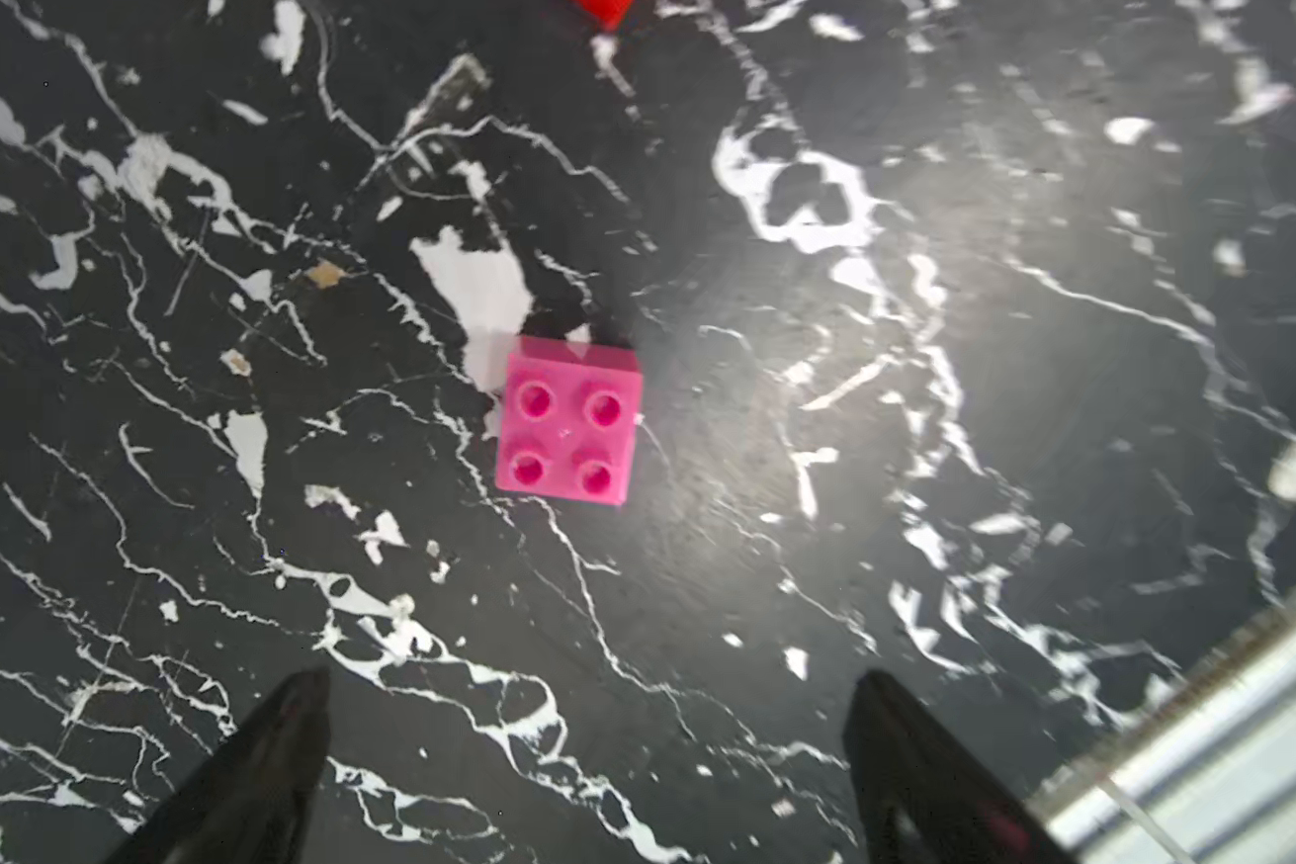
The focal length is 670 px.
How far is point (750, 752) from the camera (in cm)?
20.1
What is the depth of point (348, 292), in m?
0.170
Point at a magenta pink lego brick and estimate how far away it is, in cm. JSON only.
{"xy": [569, 404], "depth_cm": 15.6}
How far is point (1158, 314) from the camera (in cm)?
16.9
